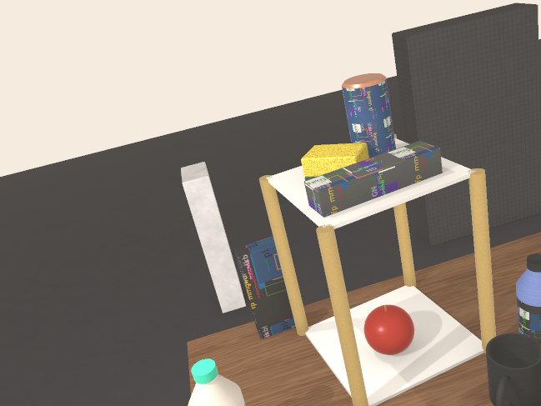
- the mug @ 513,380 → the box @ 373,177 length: 31.9 centimetres
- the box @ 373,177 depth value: 70.7 centimetres
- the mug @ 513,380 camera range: 69.9 centimetres
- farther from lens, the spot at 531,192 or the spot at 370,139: The spot at 531,192
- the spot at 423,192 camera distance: 70.6 centimetres
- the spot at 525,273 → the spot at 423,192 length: 22.4 centimetres
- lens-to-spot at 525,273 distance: 78.8 centimetres
